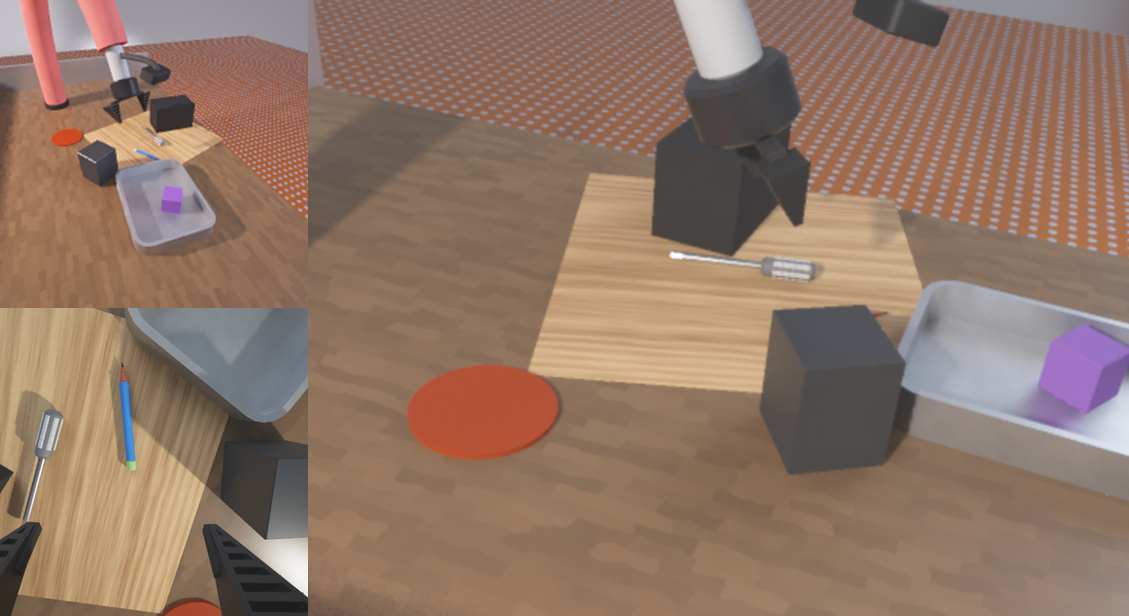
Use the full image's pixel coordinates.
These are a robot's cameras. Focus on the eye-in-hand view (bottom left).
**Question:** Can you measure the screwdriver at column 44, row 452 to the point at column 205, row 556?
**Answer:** Roughly 8.3 inches

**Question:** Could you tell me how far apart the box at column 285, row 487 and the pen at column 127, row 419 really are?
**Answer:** Roughly 5.5 inches

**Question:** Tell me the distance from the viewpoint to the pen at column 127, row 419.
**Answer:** Roughly 8.3 inches

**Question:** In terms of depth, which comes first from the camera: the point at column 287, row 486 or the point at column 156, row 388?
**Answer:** The point at column 287, row 486

